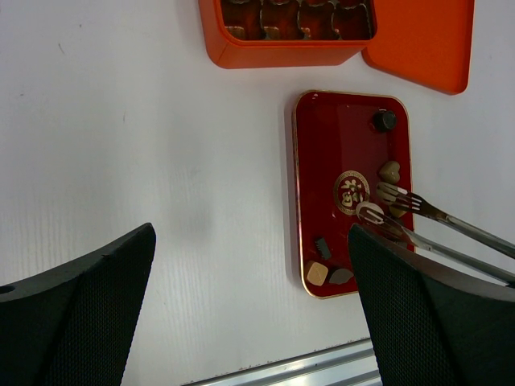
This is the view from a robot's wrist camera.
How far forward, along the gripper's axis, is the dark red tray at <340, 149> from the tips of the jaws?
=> 0.211 m
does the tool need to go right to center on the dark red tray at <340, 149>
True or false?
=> True
